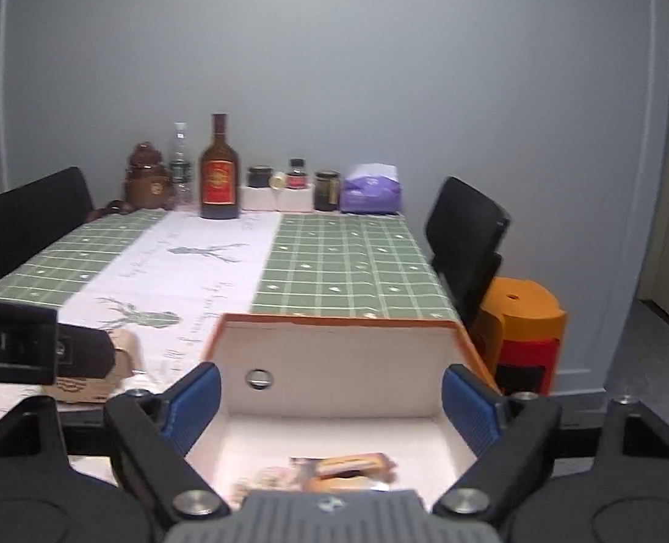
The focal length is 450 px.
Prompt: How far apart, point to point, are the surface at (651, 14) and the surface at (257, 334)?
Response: 59.4 inches

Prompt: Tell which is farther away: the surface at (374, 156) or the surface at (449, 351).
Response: The surface at (374, 156)

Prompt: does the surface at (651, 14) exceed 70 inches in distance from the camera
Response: No

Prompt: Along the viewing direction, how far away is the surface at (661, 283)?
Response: 91.8 inches

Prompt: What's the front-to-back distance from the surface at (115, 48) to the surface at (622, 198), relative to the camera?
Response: 7.8 inches

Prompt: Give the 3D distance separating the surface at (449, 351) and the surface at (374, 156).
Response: 34.4 inches

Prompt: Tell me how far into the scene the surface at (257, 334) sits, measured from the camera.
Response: 15.8 inches

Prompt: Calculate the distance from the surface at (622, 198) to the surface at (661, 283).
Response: 62.2 inches

